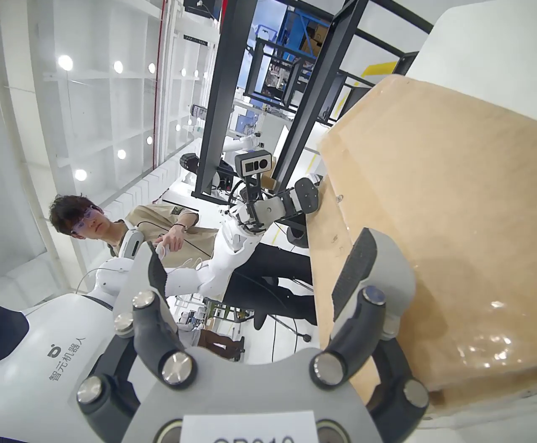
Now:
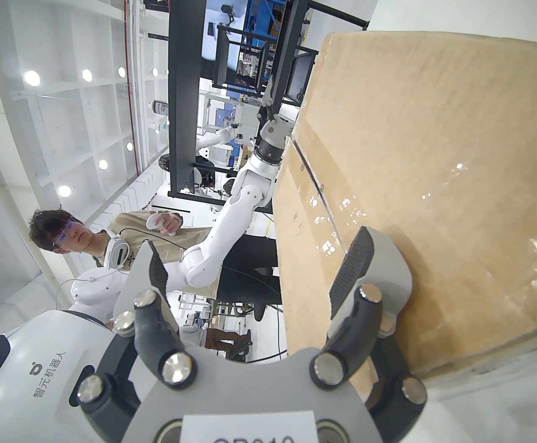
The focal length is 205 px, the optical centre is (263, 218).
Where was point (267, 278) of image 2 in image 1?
[273, 288]
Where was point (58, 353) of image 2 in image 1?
[77, 338]
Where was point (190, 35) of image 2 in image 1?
[235, 47]
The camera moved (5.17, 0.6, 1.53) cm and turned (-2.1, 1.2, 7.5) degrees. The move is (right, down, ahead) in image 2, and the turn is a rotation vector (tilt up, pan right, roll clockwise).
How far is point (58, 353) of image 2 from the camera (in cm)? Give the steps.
Match in image 1: (77, 338)
Lens distortion: too large to triangulate
Depth by eye ≈ 32.3 cm
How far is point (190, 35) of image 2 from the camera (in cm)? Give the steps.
Match in image 1: (235, 47)
Lens distortion: too large to triangulate
Depth by eye ≈ 62.3 cm
